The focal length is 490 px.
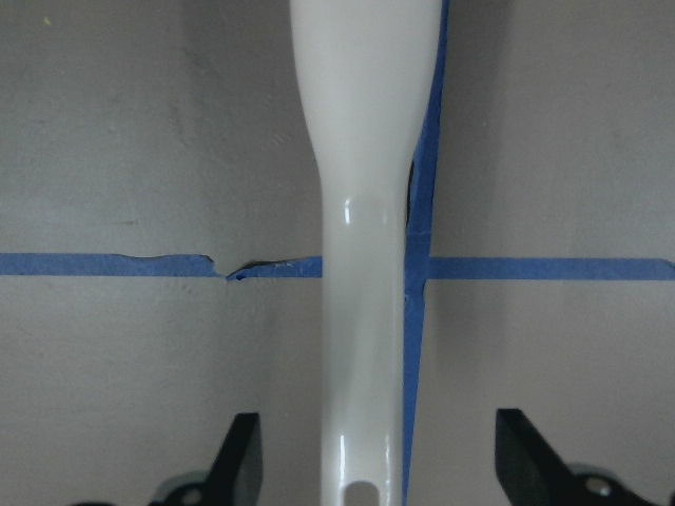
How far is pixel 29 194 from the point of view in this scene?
191 millimetres

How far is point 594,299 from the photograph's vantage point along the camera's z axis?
20.9 cm

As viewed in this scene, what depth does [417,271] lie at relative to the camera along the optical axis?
0.203m

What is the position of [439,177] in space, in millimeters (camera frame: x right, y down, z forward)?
(39, -30, 188)

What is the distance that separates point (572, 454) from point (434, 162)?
166 mm

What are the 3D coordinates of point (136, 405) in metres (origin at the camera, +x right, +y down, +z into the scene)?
(-0.095, 0.071, 0.229)

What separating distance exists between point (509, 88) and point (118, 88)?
0.462 ft

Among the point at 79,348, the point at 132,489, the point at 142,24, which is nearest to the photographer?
the point at 142,24

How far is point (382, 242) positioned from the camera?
5.13 inches

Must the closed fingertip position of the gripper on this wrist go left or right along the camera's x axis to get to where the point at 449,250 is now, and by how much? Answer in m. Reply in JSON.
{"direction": "right", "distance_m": 0.033}

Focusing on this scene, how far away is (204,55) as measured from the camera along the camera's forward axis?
0.172 m

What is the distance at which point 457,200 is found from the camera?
0.192m

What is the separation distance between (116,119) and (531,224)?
164 millimetres

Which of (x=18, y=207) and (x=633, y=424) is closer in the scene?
(x=18, y=207)

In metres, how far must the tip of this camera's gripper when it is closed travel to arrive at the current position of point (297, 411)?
0.079

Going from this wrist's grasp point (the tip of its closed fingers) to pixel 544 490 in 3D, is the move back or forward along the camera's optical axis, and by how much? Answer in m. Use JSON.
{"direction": "back", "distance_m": 0.046}

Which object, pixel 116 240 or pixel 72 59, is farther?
pixel 116 240

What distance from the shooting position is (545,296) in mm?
208

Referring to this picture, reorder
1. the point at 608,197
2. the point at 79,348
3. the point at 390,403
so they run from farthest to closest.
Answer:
the point at 79,348
the point at 608,197
the point at 390,403

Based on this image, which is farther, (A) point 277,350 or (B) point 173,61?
(A) point 277,350

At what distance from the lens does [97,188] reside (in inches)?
7.48

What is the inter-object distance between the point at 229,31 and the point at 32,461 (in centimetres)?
22.6

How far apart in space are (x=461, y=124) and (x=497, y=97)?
0.051 ft

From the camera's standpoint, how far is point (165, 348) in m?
0.218

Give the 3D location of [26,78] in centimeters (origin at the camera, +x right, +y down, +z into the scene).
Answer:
(-11.2, -6.3, 17.4)

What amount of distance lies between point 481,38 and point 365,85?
2.84 inches

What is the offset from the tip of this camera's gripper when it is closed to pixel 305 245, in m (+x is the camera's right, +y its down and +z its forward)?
(-0.026, -0.062, 0.039)
